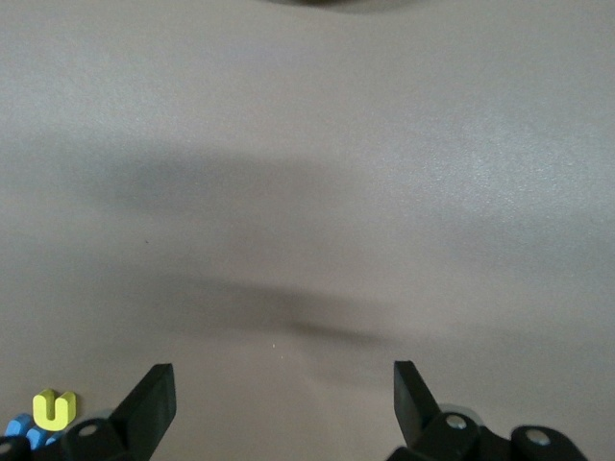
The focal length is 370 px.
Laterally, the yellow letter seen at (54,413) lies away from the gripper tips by 15.6 cm to the left.
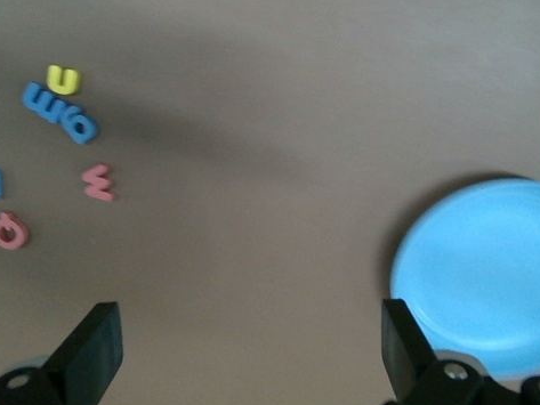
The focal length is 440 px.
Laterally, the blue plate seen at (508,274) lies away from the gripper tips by 22.5 cm to the right.
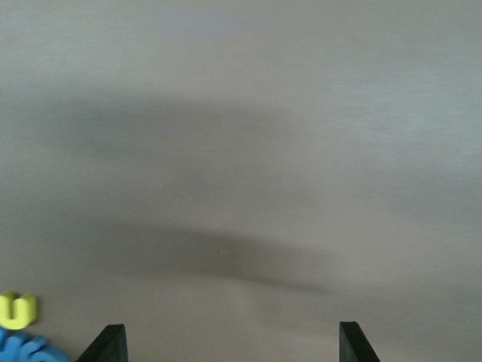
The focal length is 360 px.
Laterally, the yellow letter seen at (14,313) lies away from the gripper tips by 15.7 cm to the left.
